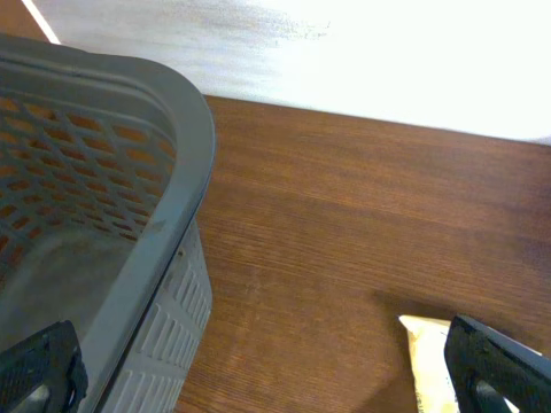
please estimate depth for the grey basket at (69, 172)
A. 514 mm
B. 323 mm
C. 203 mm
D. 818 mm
B
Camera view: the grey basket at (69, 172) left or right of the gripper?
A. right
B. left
B
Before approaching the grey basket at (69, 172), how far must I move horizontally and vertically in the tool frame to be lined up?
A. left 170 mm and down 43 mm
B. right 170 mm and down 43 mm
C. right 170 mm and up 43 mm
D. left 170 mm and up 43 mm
A
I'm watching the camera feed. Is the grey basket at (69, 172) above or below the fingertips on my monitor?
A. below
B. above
B
